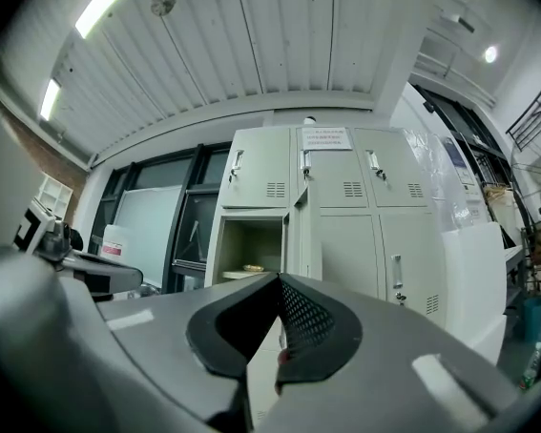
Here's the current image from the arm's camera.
The camera sees point (232, 85) at a depth of 1.2 m.
The distance between the lens and point (235, 206) is 0.5 m.
Depth comparison of point (408, 231) and point (199, 257): the farther is point (199, 257).
Between point (273, 200) and point (199, 210), the one that lies farther from the camera is point (199, 210).
Point (177, 263) appears at a camera distance of 1.3 m.
